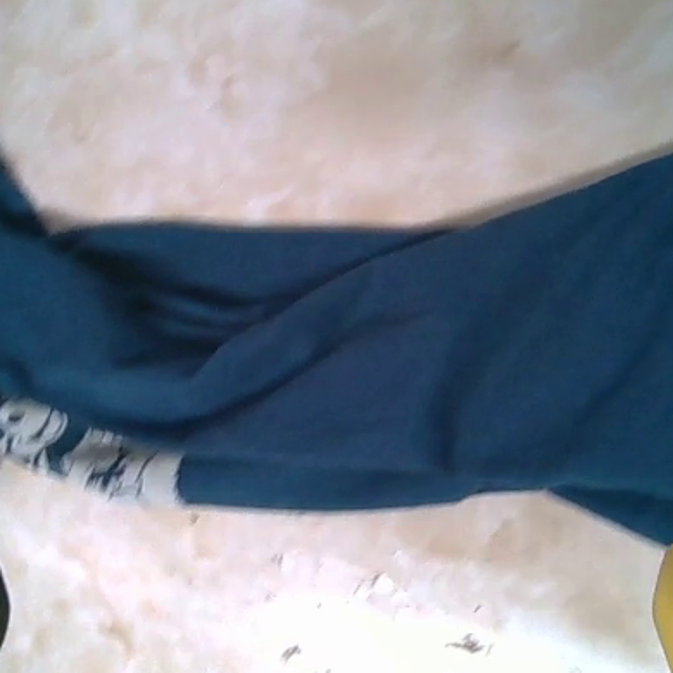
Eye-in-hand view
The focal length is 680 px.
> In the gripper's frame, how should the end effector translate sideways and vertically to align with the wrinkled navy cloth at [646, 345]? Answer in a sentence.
The in-plane displacement from the gripper axis to the wrinkled navy cloth at [646, 345] amounts to 9.7 centimetres to the right and 2.3 centimetres down.
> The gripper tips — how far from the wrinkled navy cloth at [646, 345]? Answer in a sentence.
Right now, the wrinkled navy cloth at [646, 345] is 15.1 centimetres from the gripper tips.
